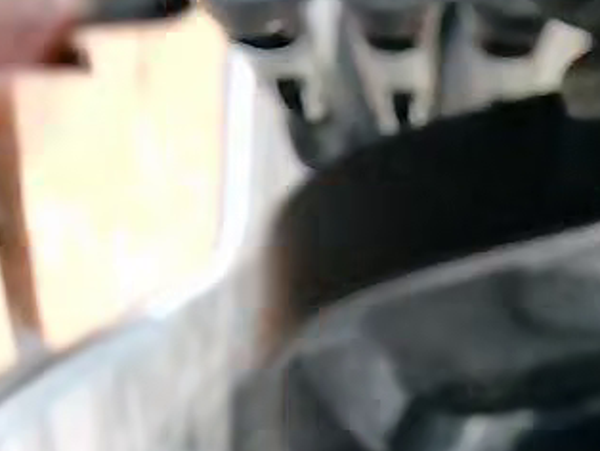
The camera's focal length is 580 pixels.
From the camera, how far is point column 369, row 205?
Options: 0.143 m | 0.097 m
0.097 m
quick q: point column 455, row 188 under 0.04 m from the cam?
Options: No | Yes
No
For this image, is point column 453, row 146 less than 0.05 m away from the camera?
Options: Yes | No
No
